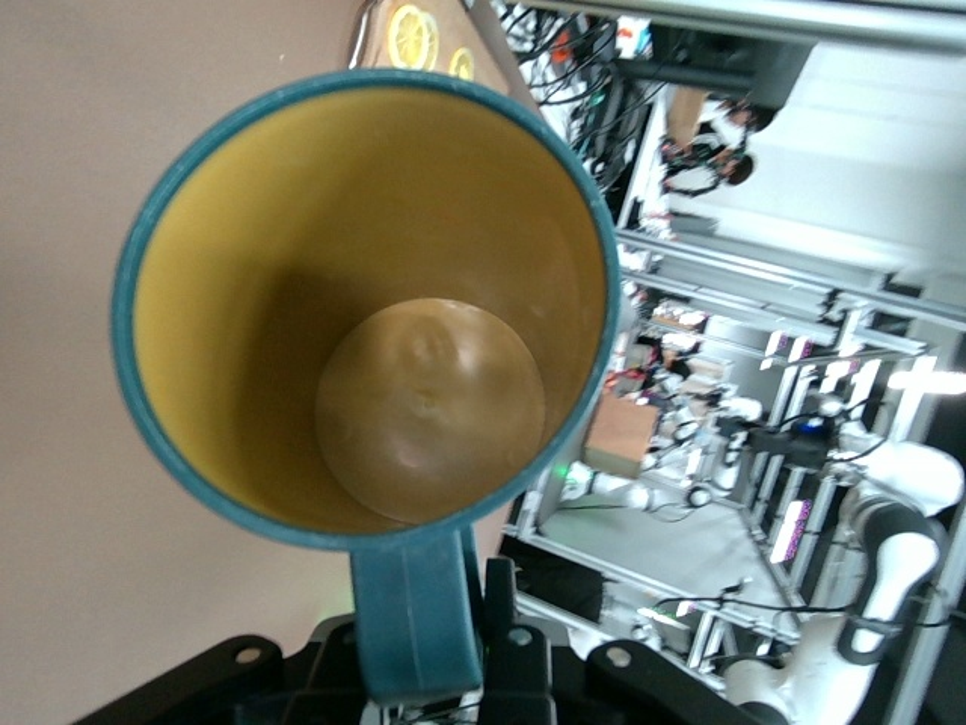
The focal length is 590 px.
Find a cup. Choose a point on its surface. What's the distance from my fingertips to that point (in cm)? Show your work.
Where the fingertips would meet: at (450, 590), depth ≈ 16.4 cm
Cup: at (364, 308), depth ≈ 16.8 cm
Forward = object depth − fingertip depth = 16.8 − 16.4 = 0.4 cm
Right of the fingertips ≈ -2.5 cm
Down from the fingertips ≈ -7.9 cm
Straight-line distance = √(forward² + right² + down²) = √(0.4² + (-2.5)² + (-7.9)²) = 8.3 cm
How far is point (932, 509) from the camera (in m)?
0.866
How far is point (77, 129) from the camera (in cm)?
32.2
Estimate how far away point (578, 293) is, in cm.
11.5
